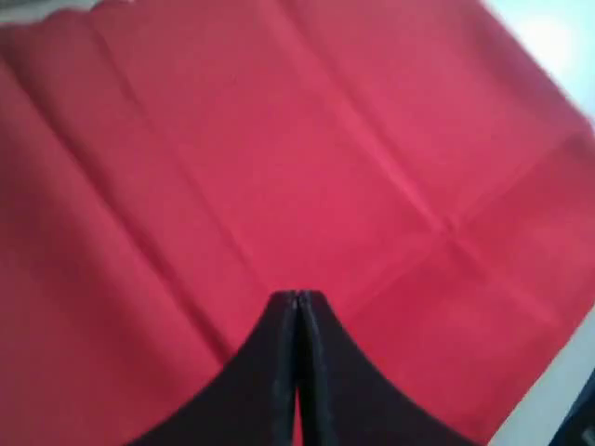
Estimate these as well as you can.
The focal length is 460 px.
If I drew a straight line from the spot at (468, 55) to the red cloth at (280, 166), how long would it be in millimeters? Reply in plain English.
=> The distance of the spot at (468, 55) from the red cloth at (280, 166) is about 254 millimeters.
Along the viewing direction, how far away is the red cloth at (280, 166) in millimeters? Reply in plain English.
=> The red cloth at (280, 166) lies at roughly 332 millimeters from the camera.
What depth does the camera see the spot at (468, 55) at in millimeters? Reply in plain English.
=> The spot at (468, 55) sits 460 millimeters from the camera.
Which is closer to the camera if you compare the spot at (328, 181) and the spot at (498, 124)? Reply in plain English.
=> In the depth comparison of the spot at (328, 181) and the spot at (498, 124), the closer one is the spot at (328, 181).
how far apart the spot at (60, 407) and the spot at (328, 181)
Answer in millimeters. Reply in plain English.
=> In the real scene, the spot at (60, 407) and the spot at (328, 181) are separated by 216 millimeters, point to point.
